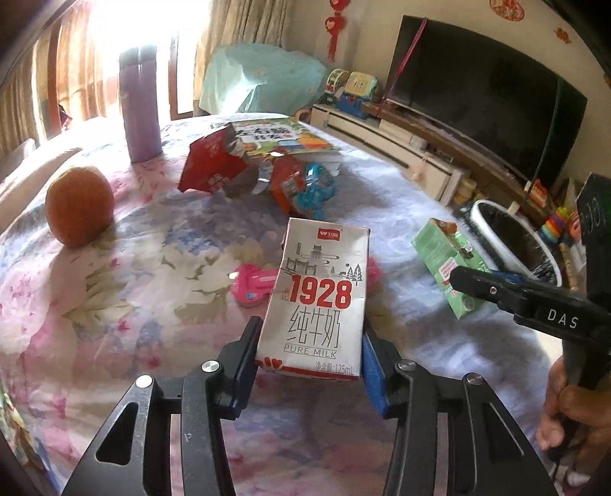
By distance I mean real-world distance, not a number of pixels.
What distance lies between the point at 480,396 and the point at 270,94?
66.42 inches

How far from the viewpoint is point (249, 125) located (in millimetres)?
340

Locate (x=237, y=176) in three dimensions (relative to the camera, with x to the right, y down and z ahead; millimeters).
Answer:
(-79, -97, 253)

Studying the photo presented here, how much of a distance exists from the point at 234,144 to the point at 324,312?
0.205 metres

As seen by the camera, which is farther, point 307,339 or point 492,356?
point 492,356

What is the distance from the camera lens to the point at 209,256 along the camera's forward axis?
186 mm

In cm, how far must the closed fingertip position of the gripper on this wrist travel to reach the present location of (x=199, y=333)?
7.3

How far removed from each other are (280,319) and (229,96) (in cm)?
182.9

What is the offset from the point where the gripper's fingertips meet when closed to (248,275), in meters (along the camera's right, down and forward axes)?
(-0.043, -0.024, 0.039)

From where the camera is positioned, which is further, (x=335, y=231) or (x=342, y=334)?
(x=335, y=231)

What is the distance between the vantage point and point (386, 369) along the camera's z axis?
71mm

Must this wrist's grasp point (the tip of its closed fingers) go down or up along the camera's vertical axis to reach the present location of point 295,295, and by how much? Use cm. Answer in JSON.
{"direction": "up", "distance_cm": 2.0}

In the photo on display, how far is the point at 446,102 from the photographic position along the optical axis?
0.942 m

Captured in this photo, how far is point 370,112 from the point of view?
3.870 ft

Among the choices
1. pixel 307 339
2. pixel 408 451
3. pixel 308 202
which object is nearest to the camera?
pixel 408 451

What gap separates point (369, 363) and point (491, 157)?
4.632ft

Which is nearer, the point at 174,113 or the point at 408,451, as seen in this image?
the point at 408,451

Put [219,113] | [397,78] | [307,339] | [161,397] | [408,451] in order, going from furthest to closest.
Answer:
[219,113]
[397,78]
[307,339]
[161,397]
[408,451]

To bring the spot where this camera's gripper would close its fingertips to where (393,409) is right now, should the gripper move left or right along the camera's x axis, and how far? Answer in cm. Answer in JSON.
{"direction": "right", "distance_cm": 2.7}

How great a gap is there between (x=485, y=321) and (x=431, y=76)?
1.463 metres

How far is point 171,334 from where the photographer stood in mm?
136

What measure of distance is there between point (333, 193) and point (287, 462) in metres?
0.263

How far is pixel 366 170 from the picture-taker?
13.00 inches

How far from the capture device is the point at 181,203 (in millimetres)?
232

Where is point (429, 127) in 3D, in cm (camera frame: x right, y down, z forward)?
(68.4, -73.8, 103.5)

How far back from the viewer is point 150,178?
255 mm

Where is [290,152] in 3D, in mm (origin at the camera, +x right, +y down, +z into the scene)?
(-21, -135, 276)
